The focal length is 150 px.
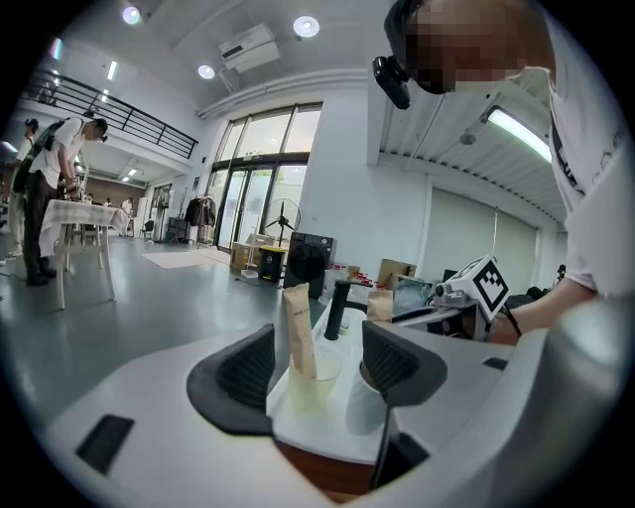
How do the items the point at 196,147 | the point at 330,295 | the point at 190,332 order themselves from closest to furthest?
the point at 190,332
the point at 330,295
the point at 196,147

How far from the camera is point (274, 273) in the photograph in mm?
2313

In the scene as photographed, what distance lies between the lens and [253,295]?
169.9cm

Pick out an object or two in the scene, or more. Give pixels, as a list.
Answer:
- clear cup [313, 382]

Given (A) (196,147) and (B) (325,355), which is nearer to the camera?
(B) (325,355)

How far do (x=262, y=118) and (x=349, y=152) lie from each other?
3198 millimetres

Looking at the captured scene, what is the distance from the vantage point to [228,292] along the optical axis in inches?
63.30

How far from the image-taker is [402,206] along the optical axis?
232.8cm

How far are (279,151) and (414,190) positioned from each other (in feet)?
10.288

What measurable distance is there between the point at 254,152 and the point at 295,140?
119.9 centimetres

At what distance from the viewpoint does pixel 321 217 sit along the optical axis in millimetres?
2690

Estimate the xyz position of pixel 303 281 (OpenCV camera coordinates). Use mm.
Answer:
(-196, 373, 1970)

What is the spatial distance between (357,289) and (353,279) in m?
0.278

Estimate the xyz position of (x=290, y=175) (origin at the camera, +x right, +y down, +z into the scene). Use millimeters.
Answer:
(-633, -1804, 3176)

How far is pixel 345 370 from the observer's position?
0.943 feet

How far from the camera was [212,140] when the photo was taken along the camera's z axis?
352.2 centimetres

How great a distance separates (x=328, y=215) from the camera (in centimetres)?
265.6

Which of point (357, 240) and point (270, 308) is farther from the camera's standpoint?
point (357, 240)
